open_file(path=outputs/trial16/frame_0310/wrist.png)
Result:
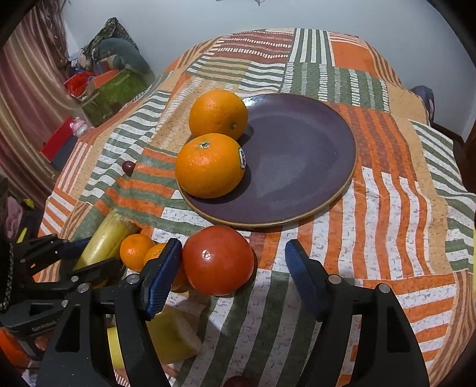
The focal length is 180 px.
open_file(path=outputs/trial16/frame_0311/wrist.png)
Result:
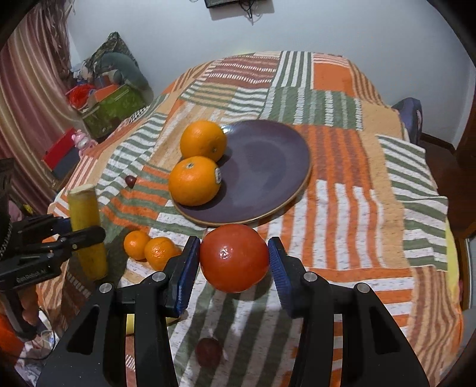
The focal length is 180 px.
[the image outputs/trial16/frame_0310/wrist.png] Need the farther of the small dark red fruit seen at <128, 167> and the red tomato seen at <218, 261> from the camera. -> small dark red fruit
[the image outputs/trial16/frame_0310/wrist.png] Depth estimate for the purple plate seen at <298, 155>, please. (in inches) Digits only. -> 6.6
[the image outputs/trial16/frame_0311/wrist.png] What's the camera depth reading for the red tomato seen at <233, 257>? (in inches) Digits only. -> 4.0
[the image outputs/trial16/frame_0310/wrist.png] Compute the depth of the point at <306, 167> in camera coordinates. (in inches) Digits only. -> 6.2
